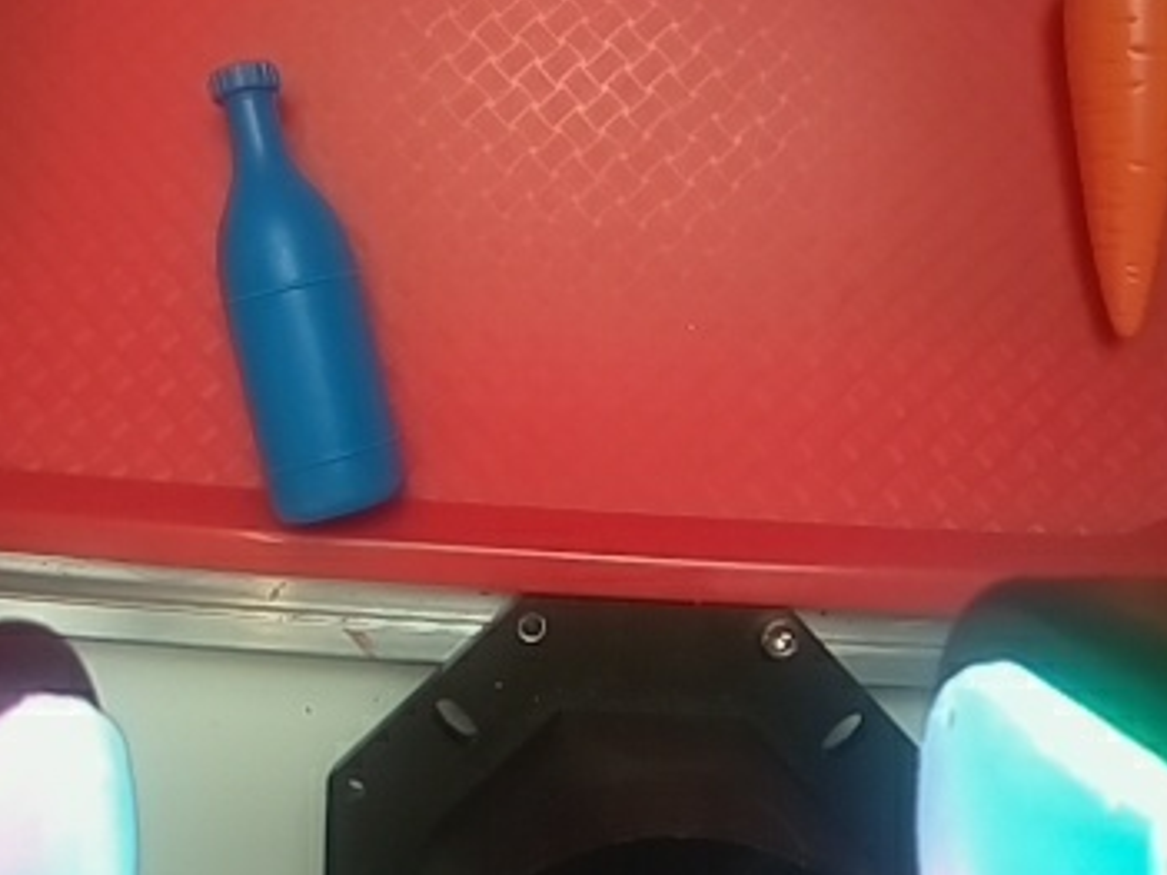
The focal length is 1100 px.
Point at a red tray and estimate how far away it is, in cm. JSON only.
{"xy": [816, 297], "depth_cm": 29.4}
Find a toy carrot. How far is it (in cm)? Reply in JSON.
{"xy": [1125, 114], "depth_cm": 27.7}
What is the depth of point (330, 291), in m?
0.27
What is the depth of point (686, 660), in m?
0.27
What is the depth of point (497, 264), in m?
0.29
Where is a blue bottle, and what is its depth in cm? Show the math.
Location: (304, 327)
Endpoints: (240, 63), (345, 517)
Size in the image = sqrt((345 - 240)**2 + (517 - 63)**2) = 466 px
True size ~ 12.1 cm
Distance from the camera = focal length * true size / size in the image = 1100 * 12.1 / 466 = 28.6 cm
